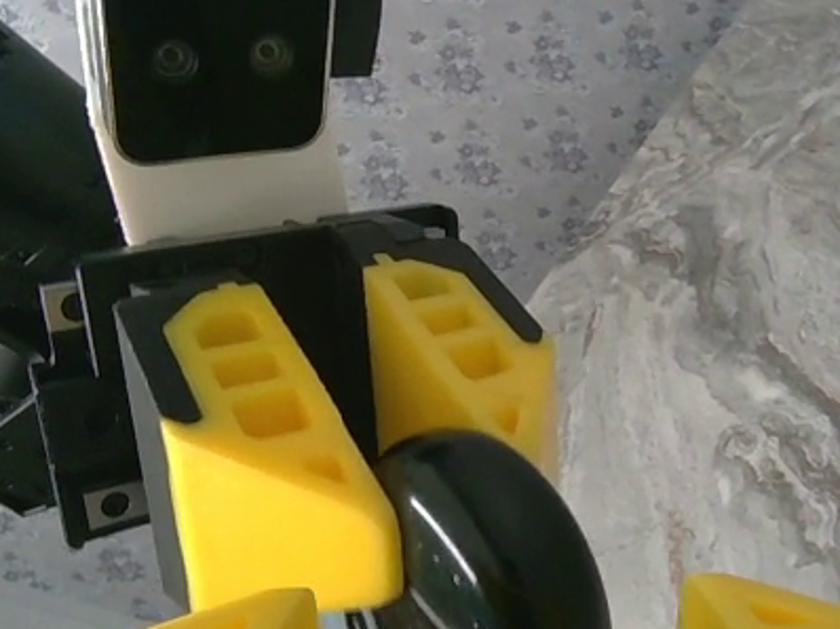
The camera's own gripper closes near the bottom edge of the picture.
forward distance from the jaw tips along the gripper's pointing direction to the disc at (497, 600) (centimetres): 1.0
